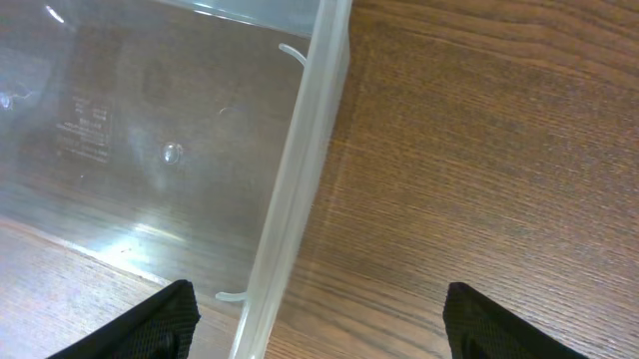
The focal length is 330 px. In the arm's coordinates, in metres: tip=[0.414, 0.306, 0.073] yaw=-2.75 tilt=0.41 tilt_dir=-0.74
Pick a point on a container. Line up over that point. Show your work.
Container: at (170, 95)
Spot straight below the gripper: (343, 234)
Gap right in the picture ~ -0.101 m
Gap up in the picture ~ 0.077 m
Picture right, in the arm's axes = (cos(yaw), sin(yaw)) = (cos(-2.75), sin(-2.75)) = (-0.924, -0.382)
Picture up, in the arm's axes = (-sin(yaw), cos(yaw)) = (0.382, -0.924)
Move = gap right * picture right + gap up * picture up = -0.101 * (-0.924, -0.382) + 0.077 * (0.382, -0.924) = (0.123, -0.033) m
Goal = tip + move = (0.414, 0.306) + (0.123, -0.033) = (0.537, 0.273) m
Length of the move = sqrt(0.123**2 + (-0.033)**2) = 0.127 m
Lined up before moving (within 0.02 m)? 0.127 >= 0.02, so no
